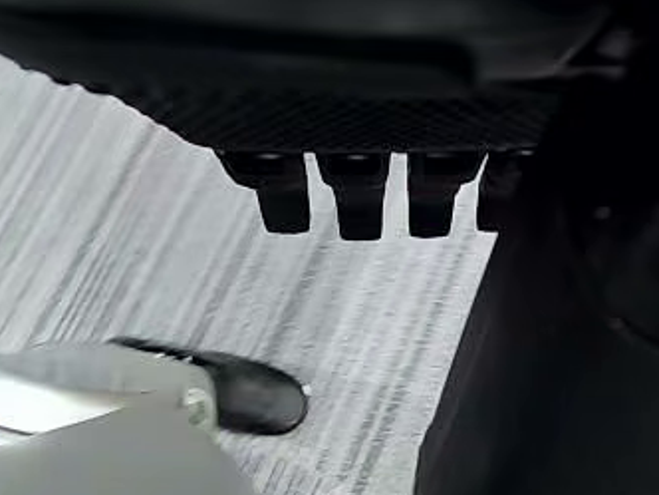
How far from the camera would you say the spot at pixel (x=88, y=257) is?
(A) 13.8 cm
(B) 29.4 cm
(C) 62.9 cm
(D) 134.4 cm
C
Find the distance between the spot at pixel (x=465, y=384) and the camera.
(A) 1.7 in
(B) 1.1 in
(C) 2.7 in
C
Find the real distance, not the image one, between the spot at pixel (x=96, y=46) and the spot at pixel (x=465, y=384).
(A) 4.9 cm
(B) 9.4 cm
A
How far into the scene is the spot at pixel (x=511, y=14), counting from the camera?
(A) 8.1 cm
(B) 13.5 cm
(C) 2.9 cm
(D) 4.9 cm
D
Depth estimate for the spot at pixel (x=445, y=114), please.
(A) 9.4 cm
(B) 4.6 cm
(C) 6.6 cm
C
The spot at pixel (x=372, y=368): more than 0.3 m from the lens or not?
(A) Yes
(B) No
A
